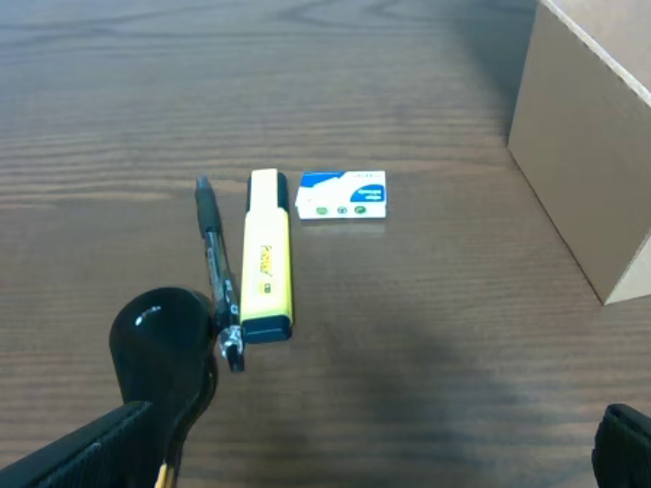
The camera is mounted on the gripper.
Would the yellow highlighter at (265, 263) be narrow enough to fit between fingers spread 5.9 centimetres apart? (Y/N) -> Y
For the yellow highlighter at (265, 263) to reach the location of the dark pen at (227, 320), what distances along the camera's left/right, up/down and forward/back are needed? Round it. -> 1 centimetre to the left, then 3 centimetres down, then 2 centimetres back
